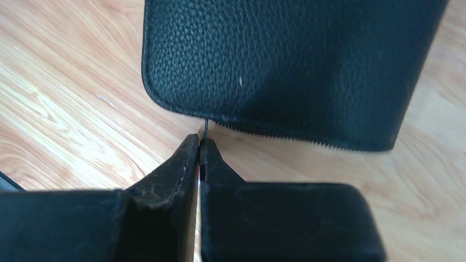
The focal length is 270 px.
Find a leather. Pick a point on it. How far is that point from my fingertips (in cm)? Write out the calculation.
Where the fingertips would meet: at (200, 142), depth ~ 14.9 cm
Leather: at (287, 41), depth ~ 11.2 cm
Ahead = object depth - fingertip depth = 11.2 - 14.9 = -3.7 cm
Right of the fingertips ~ 3.8 cm
Down from the fingertips ~ -4.6 cm
Distance = sqrt(ahead**2 + right**2 + down**2) = sqrt((-3.7)**2 + 3.8**2 + (-4.6)**2) = 7.0 cm
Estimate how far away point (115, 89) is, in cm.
16.2
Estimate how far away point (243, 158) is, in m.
0.148
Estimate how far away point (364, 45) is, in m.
0.104
